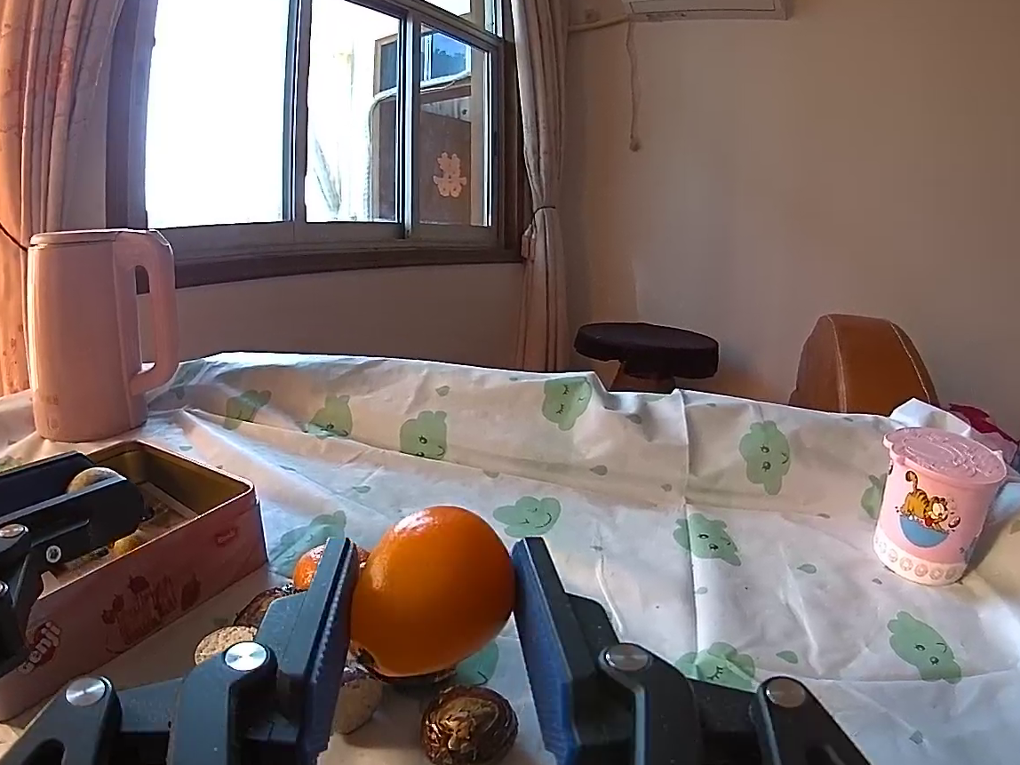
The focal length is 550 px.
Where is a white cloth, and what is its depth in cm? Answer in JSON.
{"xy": [791, 602], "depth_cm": 25.0}
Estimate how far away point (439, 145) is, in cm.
206.4
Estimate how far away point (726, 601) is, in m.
0.255
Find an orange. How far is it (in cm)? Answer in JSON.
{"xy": [435, 582], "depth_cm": 10.3}
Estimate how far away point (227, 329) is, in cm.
139.5
